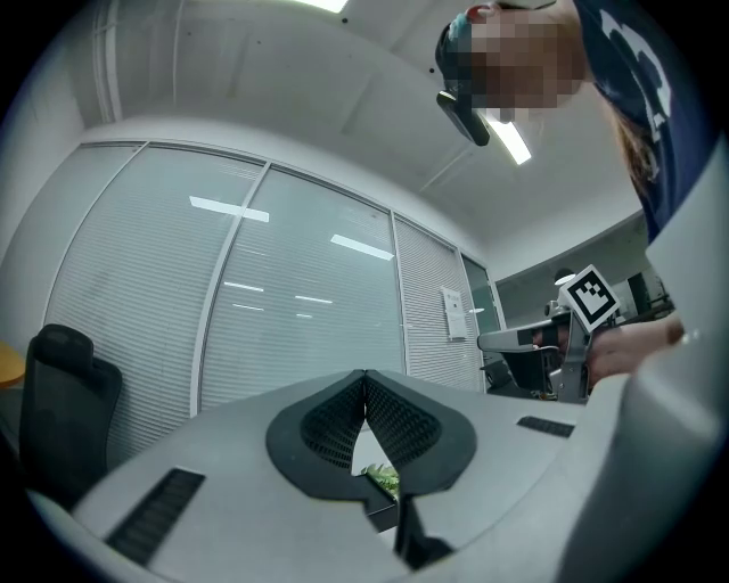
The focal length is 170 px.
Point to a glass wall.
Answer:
(285,306)

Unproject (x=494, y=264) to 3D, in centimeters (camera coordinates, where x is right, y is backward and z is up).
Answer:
(219.4, -246.3, 41.4)

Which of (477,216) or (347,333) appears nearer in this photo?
(347,333)

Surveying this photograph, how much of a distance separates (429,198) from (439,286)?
1.406 meters

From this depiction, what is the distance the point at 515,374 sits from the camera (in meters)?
0.186

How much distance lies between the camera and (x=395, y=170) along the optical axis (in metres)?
1.918

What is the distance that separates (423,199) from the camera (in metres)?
2.009

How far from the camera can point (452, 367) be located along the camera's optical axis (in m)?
1.251

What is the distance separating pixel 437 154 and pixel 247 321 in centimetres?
287.3

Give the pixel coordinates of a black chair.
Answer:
(64, 399)

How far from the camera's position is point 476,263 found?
225.7 centimetres

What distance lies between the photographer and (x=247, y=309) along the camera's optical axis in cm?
68.8

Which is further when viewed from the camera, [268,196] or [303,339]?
[268,196]

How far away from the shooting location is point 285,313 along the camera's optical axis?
2.533 ft

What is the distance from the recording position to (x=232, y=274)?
0.694m

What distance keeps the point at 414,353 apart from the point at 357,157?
1.947 meters

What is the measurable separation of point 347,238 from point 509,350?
3.553 feet

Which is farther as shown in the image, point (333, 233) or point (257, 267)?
point (333, 233)

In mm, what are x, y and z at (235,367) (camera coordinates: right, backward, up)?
(-537, -585, -326)
